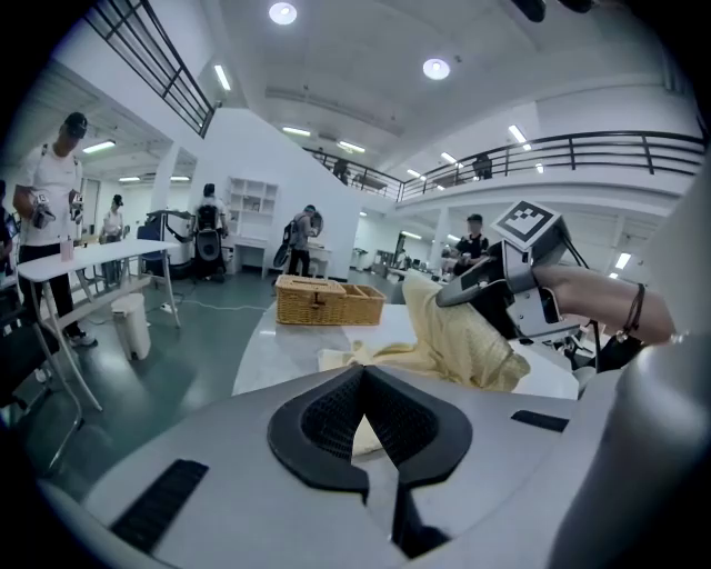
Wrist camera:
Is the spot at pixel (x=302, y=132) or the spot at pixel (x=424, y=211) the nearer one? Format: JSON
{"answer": "spot at pixel (x=424, y=211)"}
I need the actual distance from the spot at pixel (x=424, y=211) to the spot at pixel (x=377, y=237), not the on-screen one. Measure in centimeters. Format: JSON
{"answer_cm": 264}
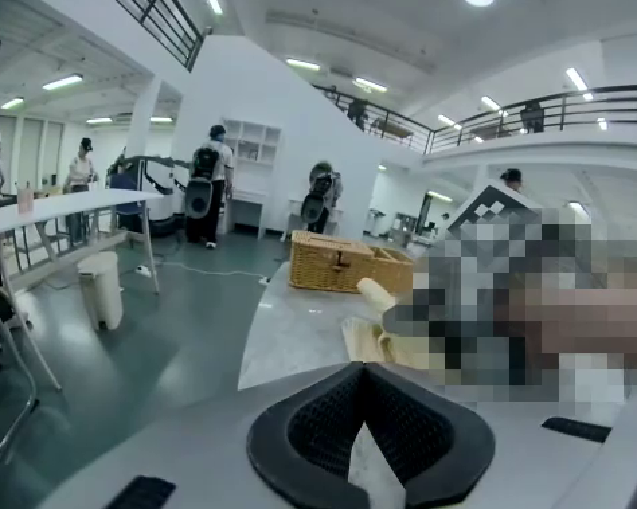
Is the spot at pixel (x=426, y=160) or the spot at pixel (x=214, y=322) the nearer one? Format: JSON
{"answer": "spot at pixel (x=214, y=322)"}
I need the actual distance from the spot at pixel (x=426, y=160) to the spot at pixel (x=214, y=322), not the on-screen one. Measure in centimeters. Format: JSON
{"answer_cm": 596}
